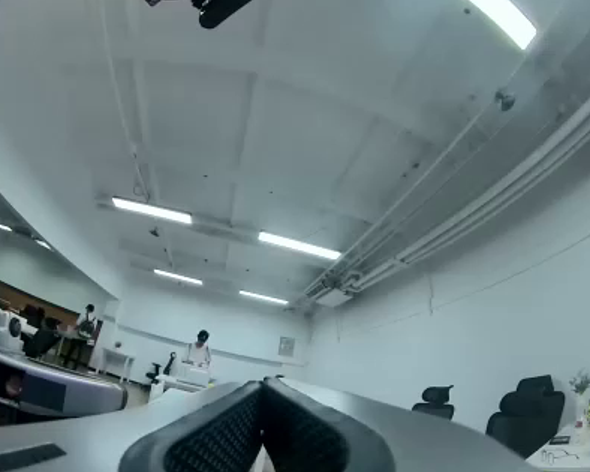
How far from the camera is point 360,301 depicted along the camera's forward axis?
4.60 metres

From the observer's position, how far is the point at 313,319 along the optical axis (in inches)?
252.11

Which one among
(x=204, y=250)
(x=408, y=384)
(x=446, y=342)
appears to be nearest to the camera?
(x=446, y=342)

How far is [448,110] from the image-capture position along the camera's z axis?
2.32 metres

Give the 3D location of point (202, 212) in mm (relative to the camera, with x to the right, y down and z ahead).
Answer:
(-1735, -489, 4094)

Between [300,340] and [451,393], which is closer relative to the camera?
[451,393]

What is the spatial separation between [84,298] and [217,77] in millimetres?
6410

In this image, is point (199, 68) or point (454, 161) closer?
point (199, 68)

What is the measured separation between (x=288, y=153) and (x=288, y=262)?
2.59 m

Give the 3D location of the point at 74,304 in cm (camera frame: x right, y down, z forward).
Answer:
(-606.3, 170.9, 430.1)

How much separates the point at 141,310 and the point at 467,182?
738.6cm

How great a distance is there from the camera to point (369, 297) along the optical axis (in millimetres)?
4376

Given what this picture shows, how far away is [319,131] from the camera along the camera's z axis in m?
2.81

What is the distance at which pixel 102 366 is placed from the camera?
3.95 metres

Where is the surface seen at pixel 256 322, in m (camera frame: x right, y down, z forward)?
(-1.040, 2.413, 5.901)

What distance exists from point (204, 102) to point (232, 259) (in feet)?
11.50

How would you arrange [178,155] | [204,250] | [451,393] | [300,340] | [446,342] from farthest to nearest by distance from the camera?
[300,340] → [204,250] → [178,155] → [446,342] → [451,393]

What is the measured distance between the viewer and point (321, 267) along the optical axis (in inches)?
195.88

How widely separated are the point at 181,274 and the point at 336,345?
13.177 ft

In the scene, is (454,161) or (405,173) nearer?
(454,161)

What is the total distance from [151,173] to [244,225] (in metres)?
1.91

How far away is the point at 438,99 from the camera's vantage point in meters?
2.26

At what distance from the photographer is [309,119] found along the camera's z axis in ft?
8.85
